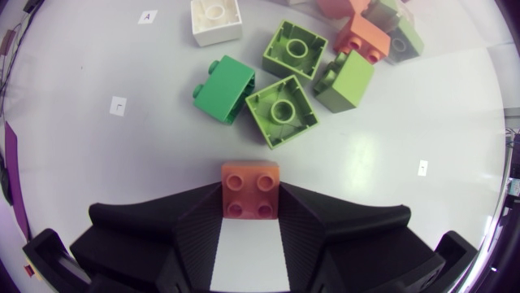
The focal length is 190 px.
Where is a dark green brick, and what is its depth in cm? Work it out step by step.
Pixel: (223, 89)
Edges: (208, 114), (241, 62)
Size in the image = sqrt((241 - 208)^2 + (114 - 62)^2) = 62 px
Physical size ≈ 3.1 cm
Distance = focal length * physical size / size in the image = 190 * 3.1 / 62 = 9.5 cm
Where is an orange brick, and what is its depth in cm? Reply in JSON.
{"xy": [249, 190], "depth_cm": 9.3}
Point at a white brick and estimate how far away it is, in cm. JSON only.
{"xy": [216, 19], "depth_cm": 10.0}
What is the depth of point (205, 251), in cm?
6.2
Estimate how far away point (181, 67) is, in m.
0.12
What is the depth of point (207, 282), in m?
0.06
